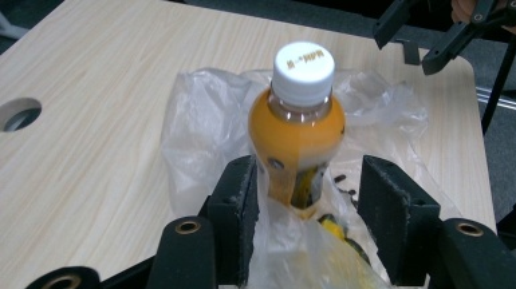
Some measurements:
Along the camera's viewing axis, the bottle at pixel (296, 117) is 0.15 m out.
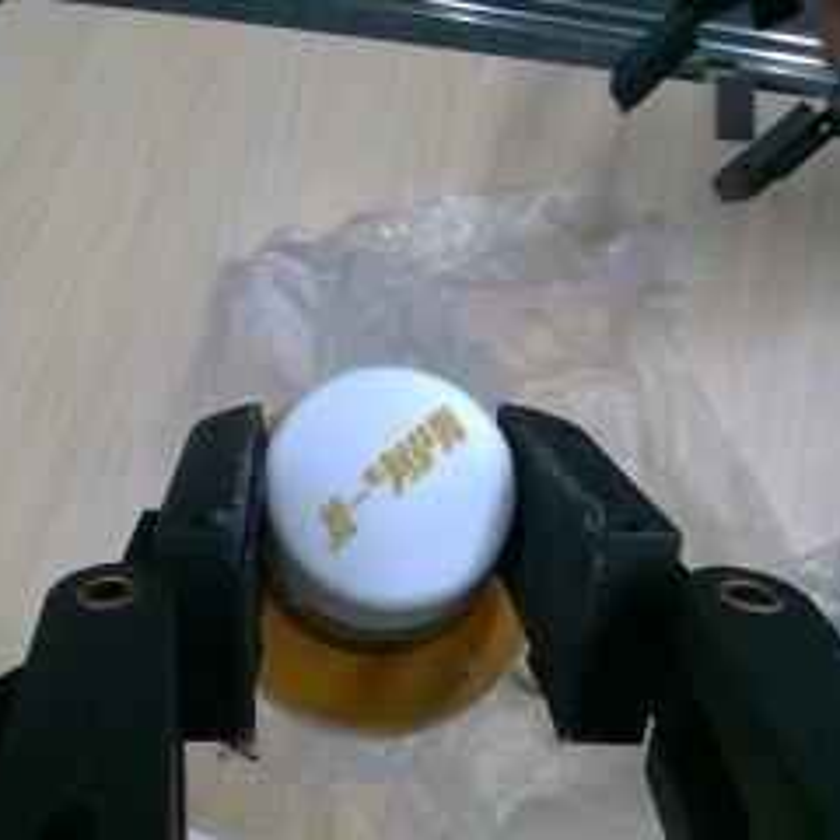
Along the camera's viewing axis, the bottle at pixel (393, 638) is 0.10 m out.
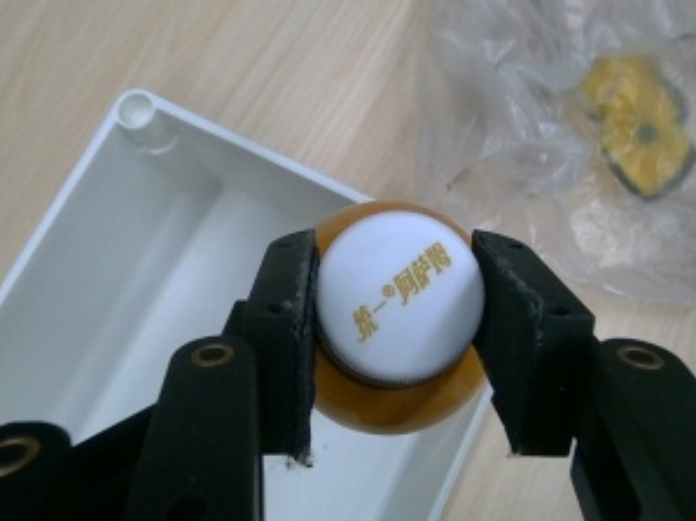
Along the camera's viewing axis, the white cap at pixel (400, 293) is 0.09 m out.
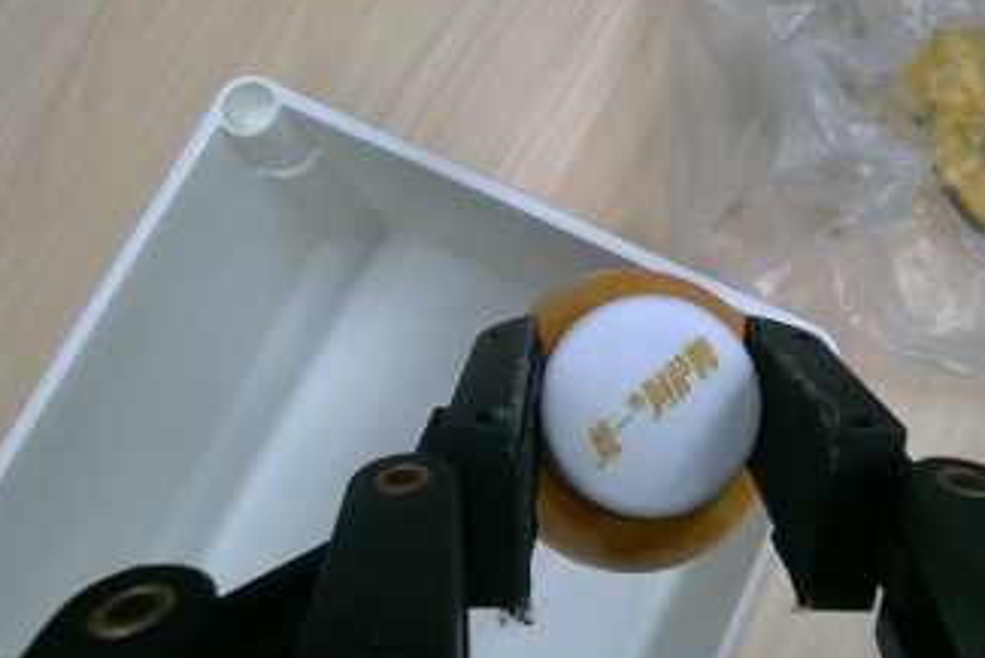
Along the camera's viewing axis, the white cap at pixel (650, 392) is 0.09 m out.
